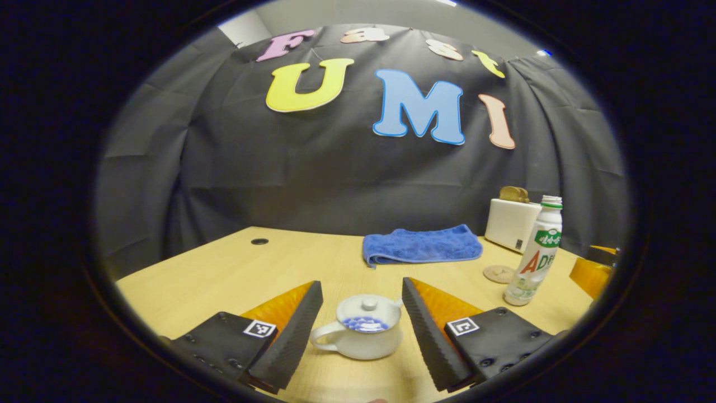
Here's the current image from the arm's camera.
How far away does the spot at (239, 134) sit from the point where this was shot?
[1] 52.9 cm
[2] 80.7 cm
[1] 52.9 cm

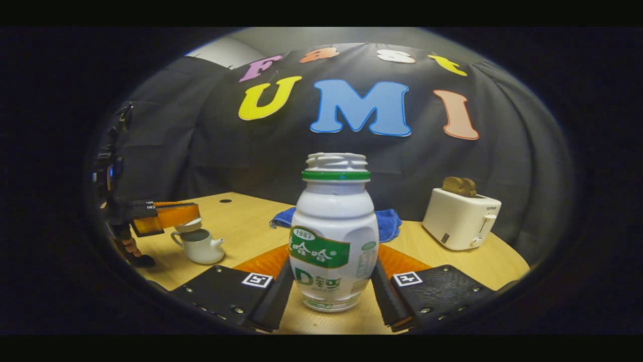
How far away does the spot at (207, 133) sit from the point where this was shot?
[1] 55.5 cm
[2] 101.0 cm
[1] 55.5 cm

